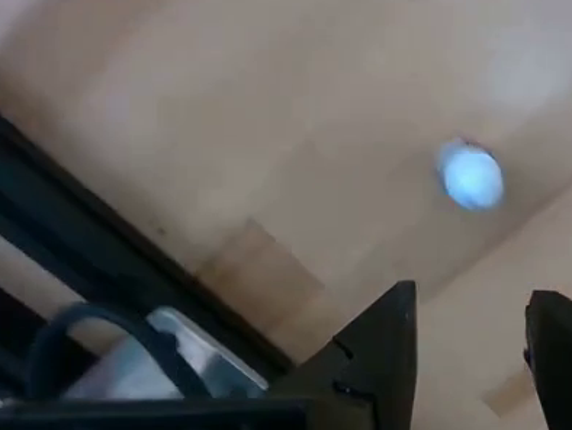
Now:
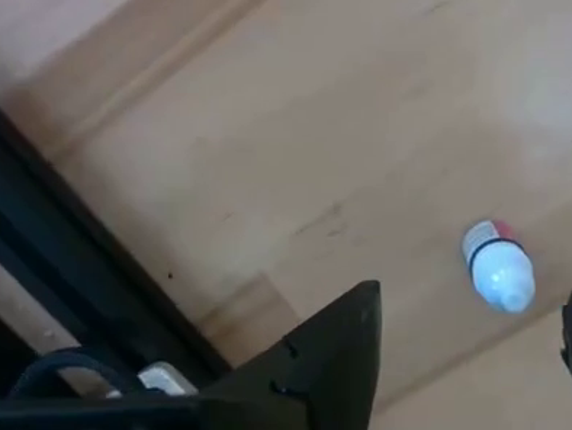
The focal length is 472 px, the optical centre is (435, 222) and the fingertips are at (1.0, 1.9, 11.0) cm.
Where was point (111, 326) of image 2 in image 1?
[114, 281]
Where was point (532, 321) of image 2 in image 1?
[510, 232]
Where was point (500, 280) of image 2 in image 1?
[469, 180]
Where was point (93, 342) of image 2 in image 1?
[100, 299]
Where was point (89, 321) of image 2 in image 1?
[94, 281]
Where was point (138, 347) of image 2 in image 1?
[143, 299]
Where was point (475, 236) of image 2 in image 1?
[445, 150]
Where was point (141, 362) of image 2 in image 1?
[147, 309]
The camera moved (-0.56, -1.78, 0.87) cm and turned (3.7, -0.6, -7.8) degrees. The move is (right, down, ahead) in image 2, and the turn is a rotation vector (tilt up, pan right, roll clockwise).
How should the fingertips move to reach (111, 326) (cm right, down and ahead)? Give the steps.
Match in image 1: (114, 281)
Lens distortion: small
Corrected for the turn = (114, 281) rotated by (-3.7, 0.6, 7.8) degrees = (112, 268)
Parallax in y = 268 − 326 = -58 px
Pixels from centre = 268 − 222 = 46 px
Depth = (focal length × move down − pixels from centre × move ahead) ÷ parallax = (472 × (-1.78) − 46 × 0.87) ÷ (-58) = (-840.16 − 40.02) ÷ (-58) = -880.18 ÷ (-58) = 15.2 cm
Right of the camera ≈ -10.6 cm
Down from the camera ≈ 3.4 cm
From the fingertips = (right, down, depth) − fingertips = (-10.6, 3.4, 15.2) − (1.0, 1.9, 11.0) = (-11.6, 1.5, 4.2) cm
Between the fingers? no
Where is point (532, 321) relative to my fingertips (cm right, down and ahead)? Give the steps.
Match in image 1: (510, 232)
Lens distortion: small
Corrected for the turn = (510, 232) rotated by (-3.7, 0.6, 7.8) degrees = (511, 273)
Parallax in y = 273 − 321 = -48 px
Pixels from centre = 273 − 222 = 51 px
Depth = (focal length × move down − pixels from centre × move ahead) ÷ parallax = (472 × (-1.78) − 51 × 0.87) ÷ (-48) = (-840.16 − 44.37) ÷ (-48) = -884.53 ÷ (-48) = 18.4 cm
Right of the camera = (x − centre x) × depth ÷ focal length = (532 − 435) × 18.4 ÷ 472 = 3.8 cm
Down from the camera = (y − centre y) × depth ÷ focal length = (321 − 222) × 18.4 ÷ 472 = 3.9 cm
From the fingertips = (right, down, depth) − fingertips = (3.8, 3.9, 18.4) − (1.0, 1.9, 11.0) = (2.8, 2.0, 7.4) cm
Between the fingers? no
